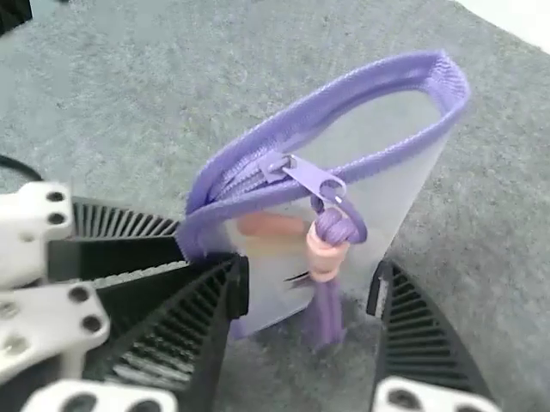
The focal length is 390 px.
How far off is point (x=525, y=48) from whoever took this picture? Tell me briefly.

Roughly 426 mm.

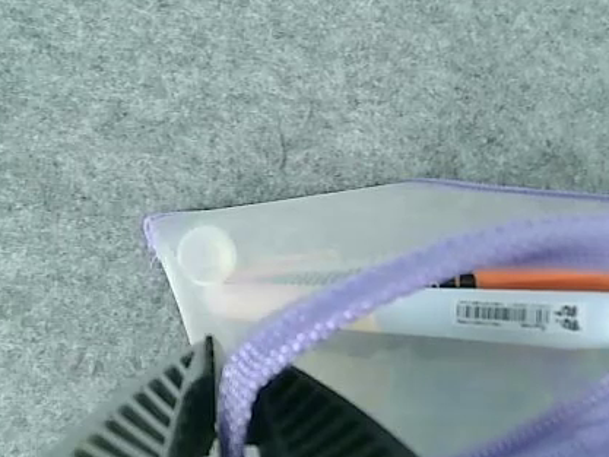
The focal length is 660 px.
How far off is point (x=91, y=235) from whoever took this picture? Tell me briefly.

Roughly 294 mm.

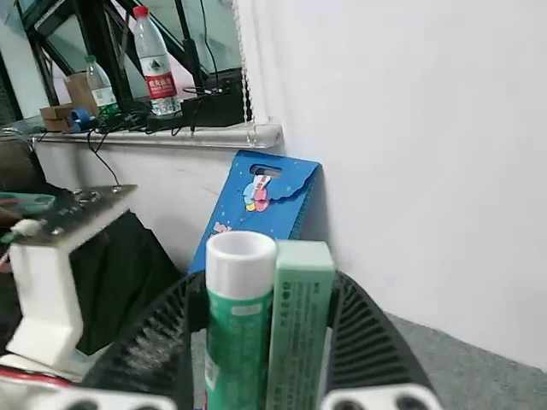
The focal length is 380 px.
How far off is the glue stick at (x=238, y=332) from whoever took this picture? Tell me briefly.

Roughly 115 mm.

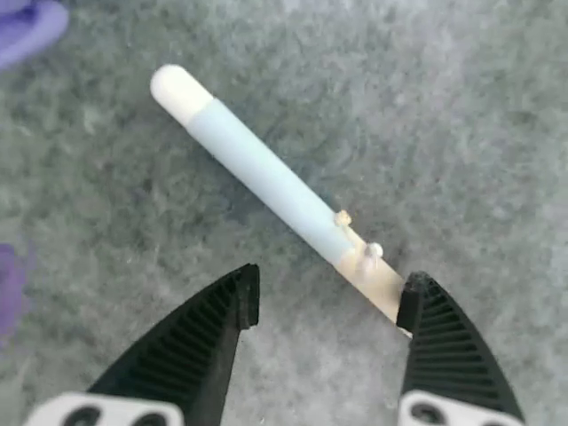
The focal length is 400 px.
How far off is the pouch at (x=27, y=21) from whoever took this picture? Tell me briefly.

Roughly 103 mm.

